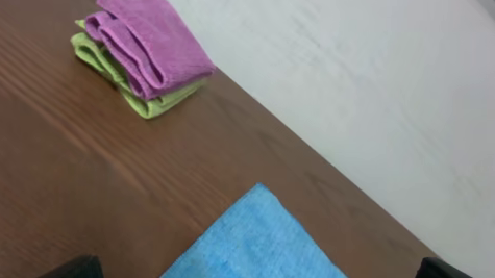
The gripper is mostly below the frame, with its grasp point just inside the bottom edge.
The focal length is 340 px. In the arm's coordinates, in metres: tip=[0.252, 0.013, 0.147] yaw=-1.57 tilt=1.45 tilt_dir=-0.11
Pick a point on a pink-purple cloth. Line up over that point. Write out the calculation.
Pink-purple cloth: at (145, 34)
Spot straight below the gripper: below the picture
Error right in the picture ≈ -0.074 m
Error up in the picture ≈ 0.289 m
Picture right, in the arm's axes = (cos(yaw), sin(yaw)) = (cos(-1.57), sin(-1.57)) = (0.001, -1.000)
Picture up, in the arm's axes = (-sin(yaw), cos(yaw)) = (1.000, 0.001)
Move = error right × picture right + error up × picture up = -0.074 × (0.001, -1.000) + 0.289 × (1.000, 0.001) = (0.289, 0.074) m
Target = tip + move = (0.252, 0.013) + (0.289, 0.074) = (0.541, 0.087) m
Distance to move = √(0.289² + 0.074²) = 0.298 m
Lined up before the move (within 0.02 m)? 0.298 ≥ 0.02, so no
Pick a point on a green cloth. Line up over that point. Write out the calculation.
Green cloth: at (92, 53)
Spot straight below the gripper: below the picture
Error right in the picture ≈ -0.108 m
Error up in the picture ≈ 0.294 m
Picture right, in the arm's axes = (cos(yaw), sin(yaw)) = (cos(-1.57), sin(-1.57)) = (0.001, -1.000)
Picture up, in the arm's axes = (-sin(yaw), cos(yaw)) = (1.000, 0.001)
Move = error right × picture right + error up × picture up = -0.108 × (0.001, -1.000) + 0.294 × (1.000, 0.001) = (0.294, 0.108) m
Target = tip + move = (0.252, 0.013) + (0.294, 0.108) = (0.546, 0.121) m
Distance to move = √(0.294² + 0.108²) = 0.313 m
Lined up before the move (within 0.02 m)? 0.313 ≥ 0.02, so no
